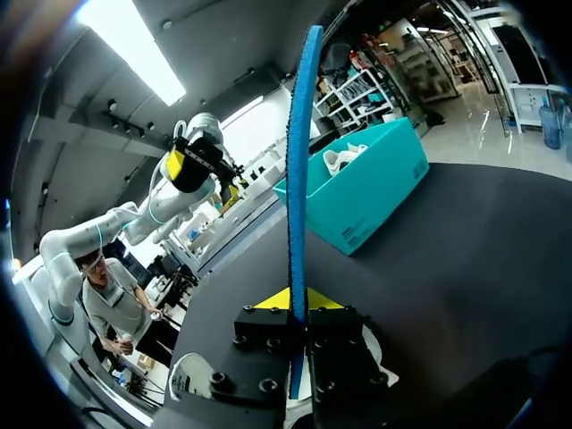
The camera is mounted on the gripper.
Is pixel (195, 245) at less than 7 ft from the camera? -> No
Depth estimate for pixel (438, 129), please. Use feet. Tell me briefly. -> The camera is 7 ft from pixel (438, 129).
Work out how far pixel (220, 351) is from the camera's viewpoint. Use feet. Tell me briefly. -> Maybe 1 ft.
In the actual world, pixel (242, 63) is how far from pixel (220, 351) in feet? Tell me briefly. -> Roughly 16 ft in a straight line.
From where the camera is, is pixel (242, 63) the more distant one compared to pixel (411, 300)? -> Yes
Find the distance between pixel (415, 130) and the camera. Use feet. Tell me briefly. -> 8 ft or so.
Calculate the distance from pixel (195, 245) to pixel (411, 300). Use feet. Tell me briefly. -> About 15 ft apart.
